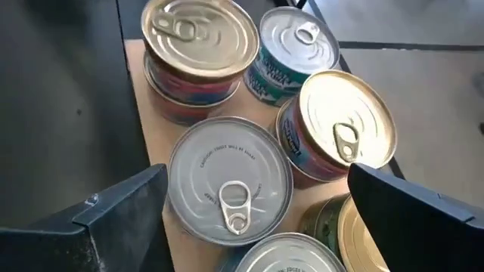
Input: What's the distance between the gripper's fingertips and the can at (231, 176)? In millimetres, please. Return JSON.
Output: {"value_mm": 63}
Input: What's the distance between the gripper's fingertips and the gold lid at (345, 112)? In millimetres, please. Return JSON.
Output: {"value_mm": 118}
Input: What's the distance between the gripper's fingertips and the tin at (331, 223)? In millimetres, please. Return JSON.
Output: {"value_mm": 106}
